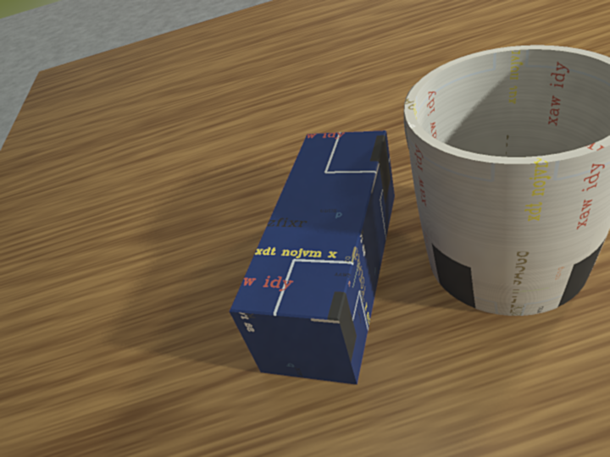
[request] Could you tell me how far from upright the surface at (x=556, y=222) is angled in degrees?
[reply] 2 deg
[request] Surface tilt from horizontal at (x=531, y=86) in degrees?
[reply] 89 deg
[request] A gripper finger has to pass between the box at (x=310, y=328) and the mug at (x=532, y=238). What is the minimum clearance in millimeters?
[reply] 11 mm
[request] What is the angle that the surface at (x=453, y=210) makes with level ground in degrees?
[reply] 88 deg
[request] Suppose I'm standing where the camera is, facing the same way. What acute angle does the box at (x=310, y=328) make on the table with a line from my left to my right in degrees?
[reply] 75 deg
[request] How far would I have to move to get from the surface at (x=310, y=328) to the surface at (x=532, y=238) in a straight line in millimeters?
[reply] 100 mm
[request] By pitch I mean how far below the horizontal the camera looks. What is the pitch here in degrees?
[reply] 41 deg
